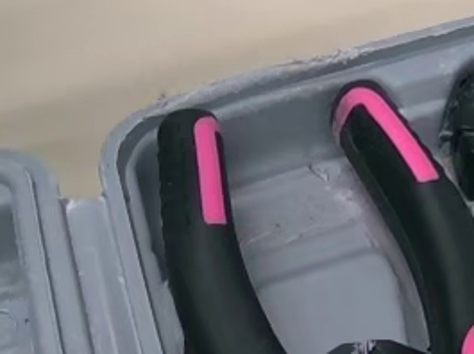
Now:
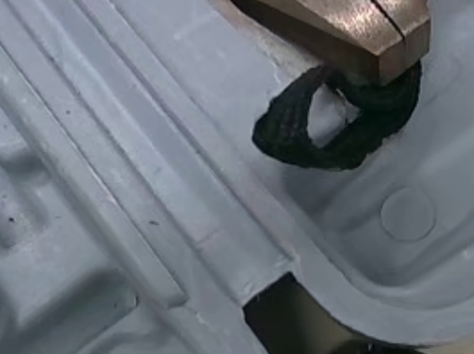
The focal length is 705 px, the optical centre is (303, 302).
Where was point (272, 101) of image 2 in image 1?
moved
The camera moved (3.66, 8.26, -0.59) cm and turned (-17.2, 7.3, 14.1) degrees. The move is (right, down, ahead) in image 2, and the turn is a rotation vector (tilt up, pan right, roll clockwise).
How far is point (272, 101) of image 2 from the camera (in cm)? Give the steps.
Same point in image 1: it moved, so can't triangulate
Depth ≈ 9.0 cm
